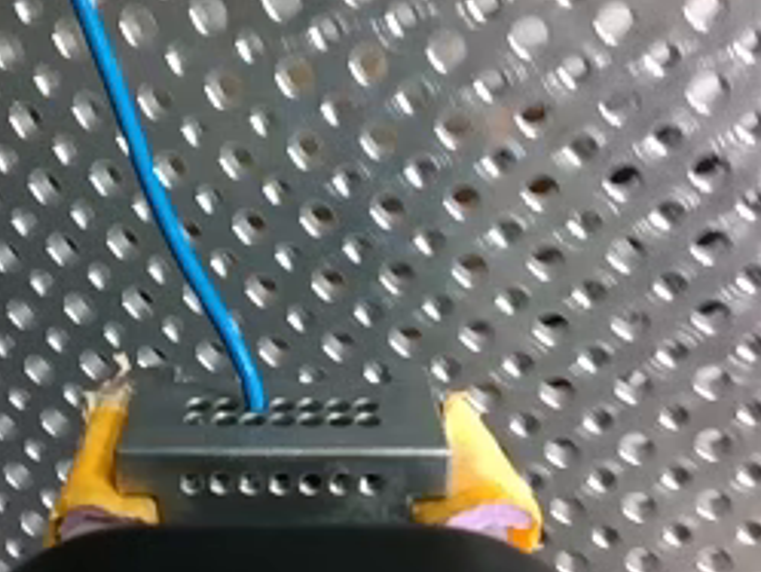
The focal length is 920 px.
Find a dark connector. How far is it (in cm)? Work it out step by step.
Location: (285, 432)
Endpoints: (117, 446), (444, 446)
Span in the image = 444 - 117 = 327 px
Real span ≈ 4.0 cm
Depth = focal length × real span / span in the image = 920 × 4.0 / 327 = 11.3 cm
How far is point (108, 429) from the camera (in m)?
0.126
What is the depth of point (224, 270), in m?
0.273
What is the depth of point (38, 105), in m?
0.264
